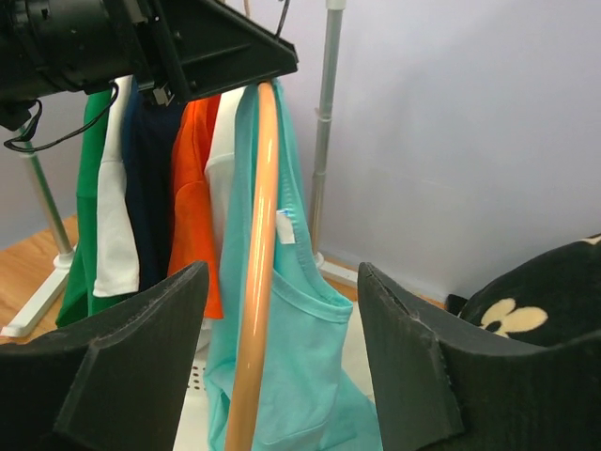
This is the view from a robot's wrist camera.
pixel x=538, y=143 z distance from camera: 23 inches
pixel x=107, y=383 z distance from camera: 3 inches
pixel x=401, y=92 z distance from camera: 25 inches
pixel x=193, y=193 z distance from camera: 14 inches
pixel x=263, y=294 z distance from camera: 6 inches
pixel x=99, y=339 z distance from camera: 3 inches
